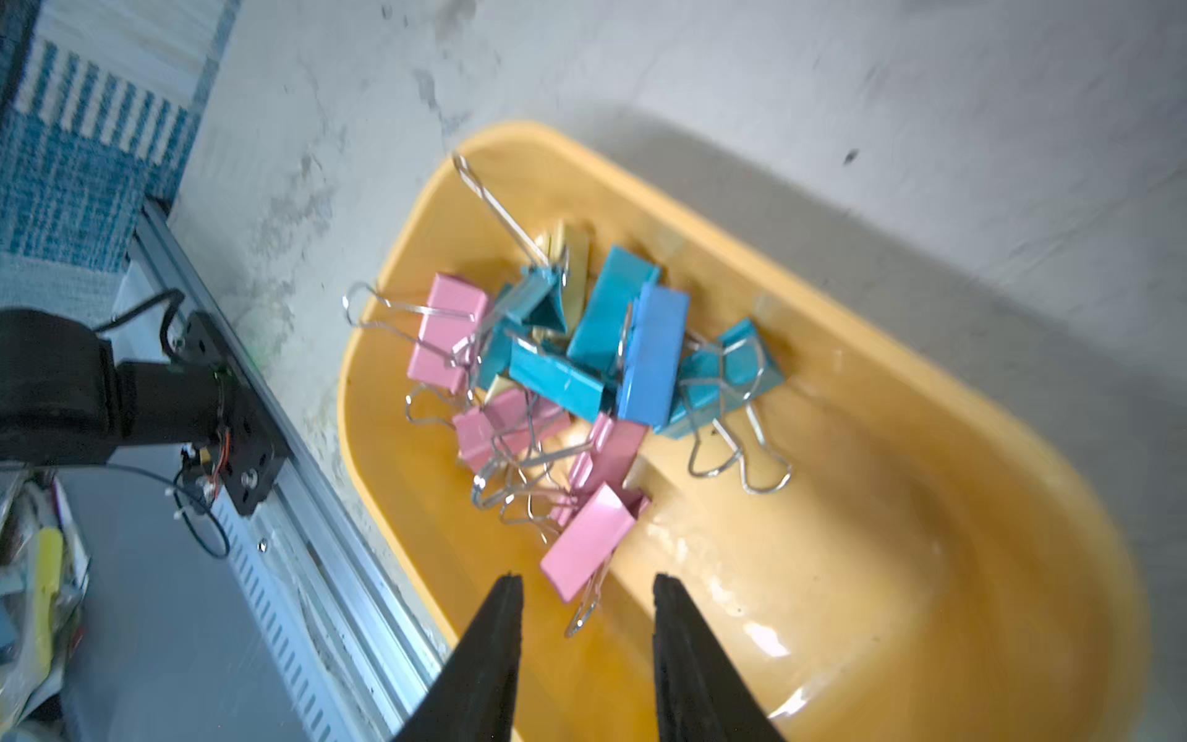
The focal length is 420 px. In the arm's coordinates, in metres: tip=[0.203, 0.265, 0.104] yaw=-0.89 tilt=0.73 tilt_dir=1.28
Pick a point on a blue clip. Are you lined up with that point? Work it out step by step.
Blue clip: pixel (661, 307)
Spot straight below the gripper: (689, 519)
Offset right in the picture ~ -0.001 m
Offset up in the picture ~ 0.080 m
Picture right, in the arm's axes = (cos(yaw), sin(yaw)) = (cos(-0.89), sin(-0.89)) = (0.629, -0.777)
Picture up, in the arm's axes = (-sin(yaw), cos(yaw)) = (0.777, 0.629)
Move = offset right * picture right + offset up * picture up = -0.001 * (0.629, -0.777) + 0.080 * (0.777, 0.629) = (0.062, 0.051) m
Goal = tip + move = (0.203, 0.265) + (0.062, 0.051) = (0.265, 0.316) m
Length of the move = sqrt(0.062**2 + 0.051**2) = 0.080 m
Lined up (within 0.02 m)? 0.080 >= 0.02, so no
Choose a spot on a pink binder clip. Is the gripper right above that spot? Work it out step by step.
Pink binder clip: pixel (603, 521)
Spot straight below the gripper: (689, 519)
Offset right in the picture ~ -0.031 m
Offset up in the picture ~ 0.000 m
Picture right, in the arm's axes = (cos(yaw), sin(yaw)) = (cos(-0.89), sin(-0.89)) = (0.629, -0.777)
Picture up, in the arm's axes = (-sin(yaw), cos(yaw)) = (0.777, 0.629)
Move = offset right * picture right + offset up * picture up = -0.031 * (0.629, -0.777) + 0.000 * (0.777, 0.629) = (-0.019, 0.024) m
Goal = tip + move = (0.203, 0.265) + (-0.019, 0.024) = (0.184, 0.289) m
Length of the move = sqrt((-0.019)**2 + 0.024**2) = 0.031 m
Lined up (within 0.02 m)? 0.031 >= 0.02, so no
